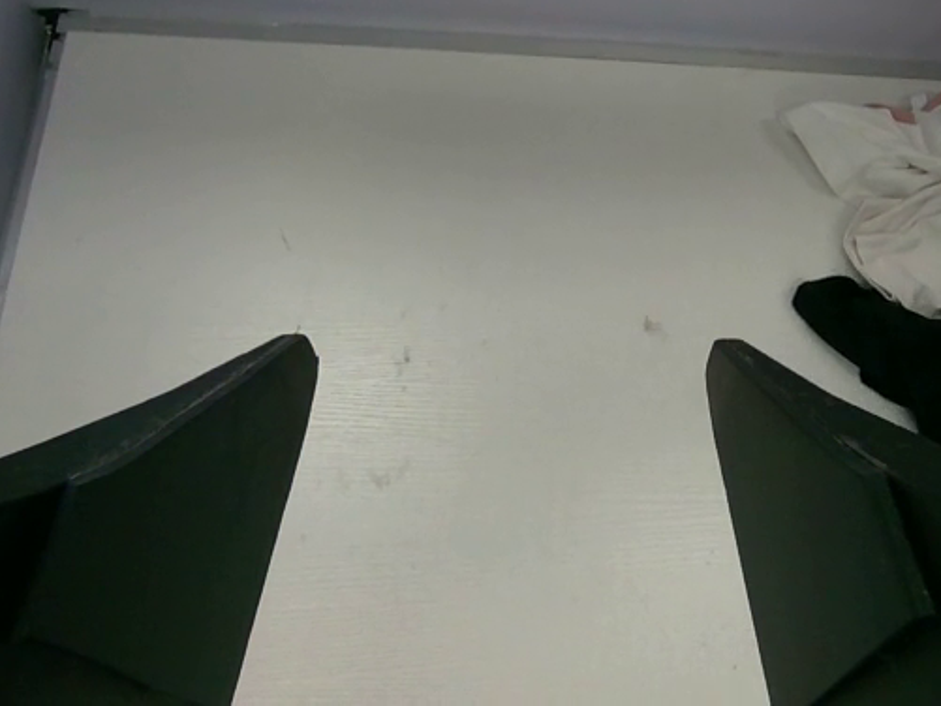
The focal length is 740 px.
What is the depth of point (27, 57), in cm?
61.8
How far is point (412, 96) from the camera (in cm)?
63.8
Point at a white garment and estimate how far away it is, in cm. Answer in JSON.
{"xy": [930, 188], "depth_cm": 63.3}
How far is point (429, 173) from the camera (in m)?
0.611
